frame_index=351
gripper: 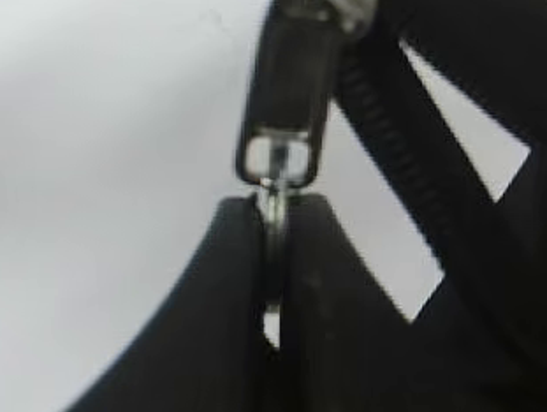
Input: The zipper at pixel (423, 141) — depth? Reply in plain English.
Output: Depth: 4.4 inches.
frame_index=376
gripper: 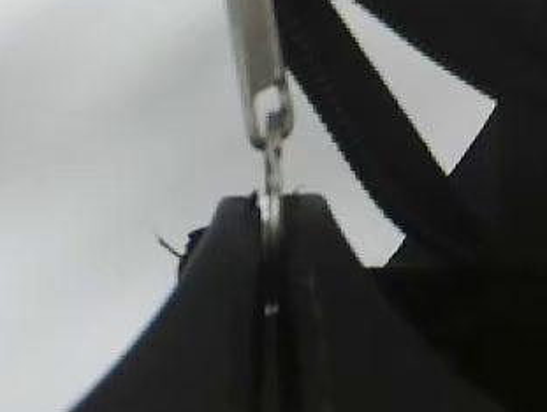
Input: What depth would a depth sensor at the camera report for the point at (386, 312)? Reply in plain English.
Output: Roughly 3.6 inches from the viewpoint.
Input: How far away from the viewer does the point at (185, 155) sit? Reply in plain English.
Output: Somewhere near 14.4 inches.
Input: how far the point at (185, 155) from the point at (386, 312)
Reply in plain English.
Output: Approximately 11.0 inches.
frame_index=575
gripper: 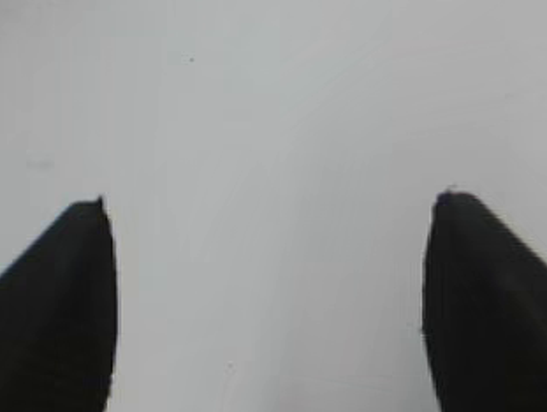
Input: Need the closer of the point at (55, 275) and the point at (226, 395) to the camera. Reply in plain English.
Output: It looks like the point at (55, 275) is nearer.
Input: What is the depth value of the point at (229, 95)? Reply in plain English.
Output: Roughly 15.7 inches.
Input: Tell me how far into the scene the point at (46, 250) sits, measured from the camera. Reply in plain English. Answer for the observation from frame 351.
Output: Maybe 14.1 inches.
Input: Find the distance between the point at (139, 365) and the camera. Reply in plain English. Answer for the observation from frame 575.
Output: The depth is 13.8 inches.
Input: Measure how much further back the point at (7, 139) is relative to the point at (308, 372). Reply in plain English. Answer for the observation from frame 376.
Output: Roughly 12.3 inches.
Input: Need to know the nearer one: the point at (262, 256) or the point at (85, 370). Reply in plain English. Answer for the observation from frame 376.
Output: The point at (262, 256) sits closer.
